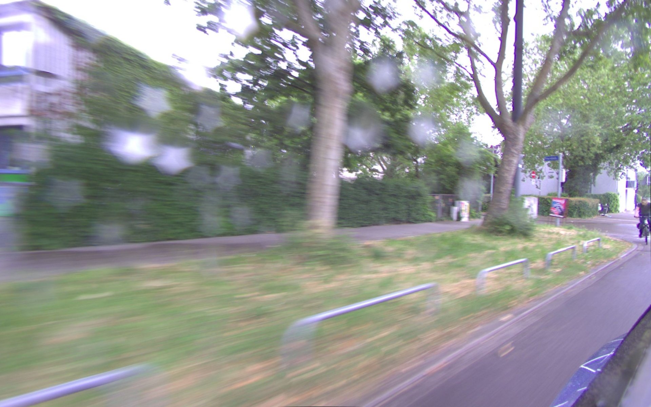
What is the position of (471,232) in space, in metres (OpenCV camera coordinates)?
(5.36, 1.12, 12.00)

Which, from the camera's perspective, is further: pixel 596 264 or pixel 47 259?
pixel 596 264

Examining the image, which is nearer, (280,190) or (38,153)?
(38,153)

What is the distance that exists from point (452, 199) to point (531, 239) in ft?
21.5

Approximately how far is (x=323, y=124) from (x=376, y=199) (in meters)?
6.93

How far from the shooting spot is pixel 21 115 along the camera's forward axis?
41.4ft

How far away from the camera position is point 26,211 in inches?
256

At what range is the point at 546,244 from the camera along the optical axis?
395 inches

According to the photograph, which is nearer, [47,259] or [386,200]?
[47,259]

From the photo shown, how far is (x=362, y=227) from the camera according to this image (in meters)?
12.4

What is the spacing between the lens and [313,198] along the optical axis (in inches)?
274

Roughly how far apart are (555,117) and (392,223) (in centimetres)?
2206

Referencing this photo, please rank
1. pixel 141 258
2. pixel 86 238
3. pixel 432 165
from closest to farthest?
pixel 141 258
pixel 86 238
pixel 432 165

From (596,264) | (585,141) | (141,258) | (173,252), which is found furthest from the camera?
(585,141)

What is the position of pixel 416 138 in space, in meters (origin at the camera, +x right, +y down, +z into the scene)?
(3.72, -2.28, 13.10)

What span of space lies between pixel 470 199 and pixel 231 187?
50.8 feet

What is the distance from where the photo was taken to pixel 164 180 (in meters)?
8.22

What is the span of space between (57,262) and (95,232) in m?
1.73

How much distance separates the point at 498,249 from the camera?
28.8 ft

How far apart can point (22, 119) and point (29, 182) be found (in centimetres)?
851

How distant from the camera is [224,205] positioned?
9.26 meters

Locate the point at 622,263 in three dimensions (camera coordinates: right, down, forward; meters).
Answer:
(7.65, 1.56, 8.54)

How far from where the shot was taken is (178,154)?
8.23 metres
